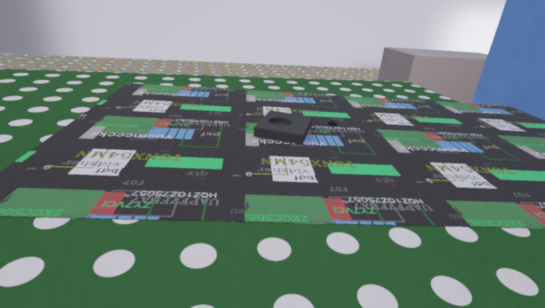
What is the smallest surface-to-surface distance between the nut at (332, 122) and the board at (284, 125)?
20 mm
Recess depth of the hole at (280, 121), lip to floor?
5 mm
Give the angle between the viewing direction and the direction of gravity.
65°
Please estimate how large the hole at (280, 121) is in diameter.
25 mm
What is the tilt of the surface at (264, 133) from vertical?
0°
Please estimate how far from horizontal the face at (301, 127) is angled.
0°
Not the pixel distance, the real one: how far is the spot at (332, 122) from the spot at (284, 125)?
61 mm
